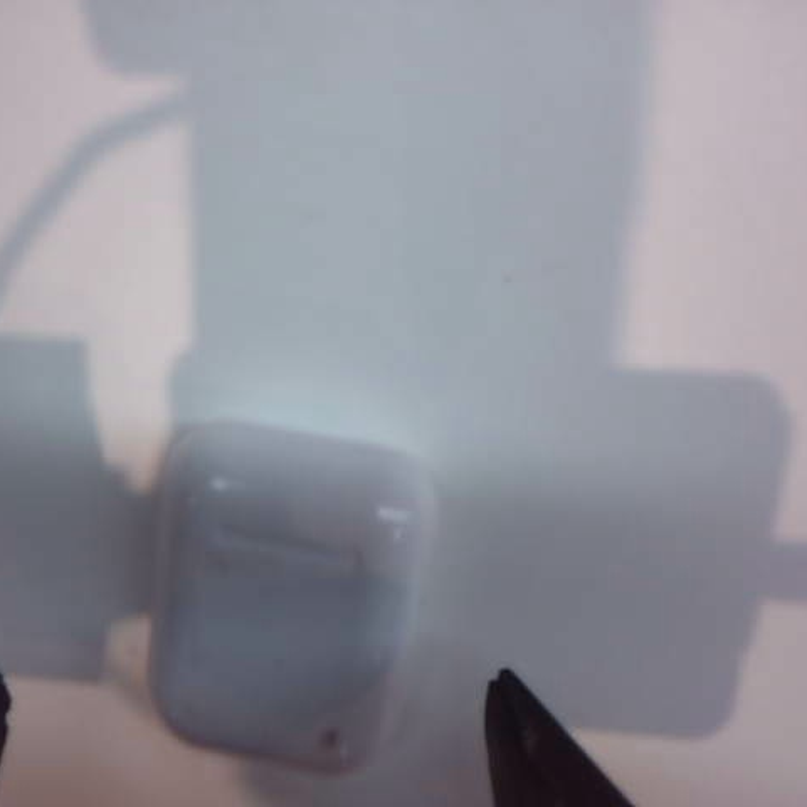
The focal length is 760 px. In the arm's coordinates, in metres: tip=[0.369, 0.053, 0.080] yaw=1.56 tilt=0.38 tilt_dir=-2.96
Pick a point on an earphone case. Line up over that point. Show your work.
Earphone case: at (288, 589)
Spot straight below the gripper: (282, 601)
Gap right in the picture: about 0.001 m
Gap up in the picture: about 0.002 m
Picture right, in the arm's axes = (cos(yaw), sin(yaw)) = (cos(1.56), sin(1.56)) = (0.011, 1.000)
Picture up, in the arm's axes = (-sin(yaw), cos(yaw)) = (-1.000, 0.011)
Move = gap right * picture right + gap up * picture up = 0.001 * (0.011, 1.000) + 0.002 * (-1.000, 0.011) = (-0.002, 0.001) m
New position = tip + move = (0.369, 0.053) + (-0.002, 0.001) = (0.367, 0.054) m
Distance to move = sqrt((-0.002)^2 + 0.001^2) = 0.002 m
Lined up already (within 0.02 m)? 0.002 < 0.02, so yes
